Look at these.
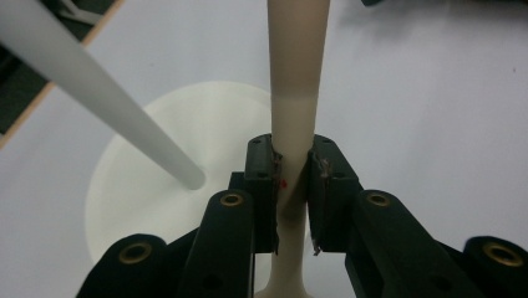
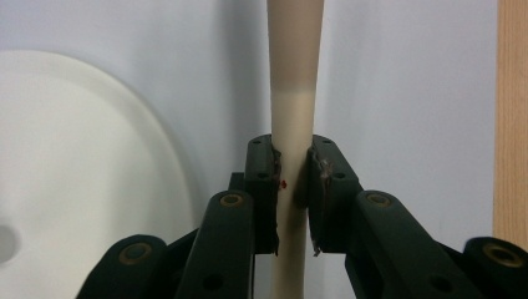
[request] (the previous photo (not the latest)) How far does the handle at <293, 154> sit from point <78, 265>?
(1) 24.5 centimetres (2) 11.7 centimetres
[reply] 1
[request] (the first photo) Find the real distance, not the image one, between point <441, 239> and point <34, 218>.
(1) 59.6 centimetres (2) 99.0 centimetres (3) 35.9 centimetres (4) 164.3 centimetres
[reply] 3
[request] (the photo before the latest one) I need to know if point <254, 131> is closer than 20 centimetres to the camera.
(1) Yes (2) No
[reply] 2
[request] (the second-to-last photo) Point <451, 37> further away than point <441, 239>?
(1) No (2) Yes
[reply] 2
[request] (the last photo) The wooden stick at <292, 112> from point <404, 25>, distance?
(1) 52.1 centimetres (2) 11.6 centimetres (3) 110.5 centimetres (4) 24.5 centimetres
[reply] 2
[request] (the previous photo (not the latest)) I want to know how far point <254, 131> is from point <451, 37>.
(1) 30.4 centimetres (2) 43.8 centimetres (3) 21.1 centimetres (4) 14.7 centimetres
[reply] 3
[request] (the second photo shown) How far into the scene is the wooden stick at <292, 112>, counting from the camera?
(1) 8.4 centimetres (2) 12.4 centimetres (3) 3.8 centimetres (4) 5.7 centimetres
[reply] 1
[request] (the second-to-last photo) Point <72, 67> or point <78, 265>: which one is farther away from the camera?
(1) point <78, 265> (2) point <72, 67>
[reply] 1
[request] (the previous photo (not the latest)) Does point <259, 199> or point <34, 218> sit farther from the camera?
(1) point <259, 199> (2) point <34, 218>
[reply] 2
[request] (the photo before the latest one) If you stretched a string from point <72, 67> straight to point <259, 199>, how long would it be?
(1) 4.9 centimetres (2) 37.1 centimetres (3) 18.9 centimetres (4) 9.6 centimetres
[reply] 4
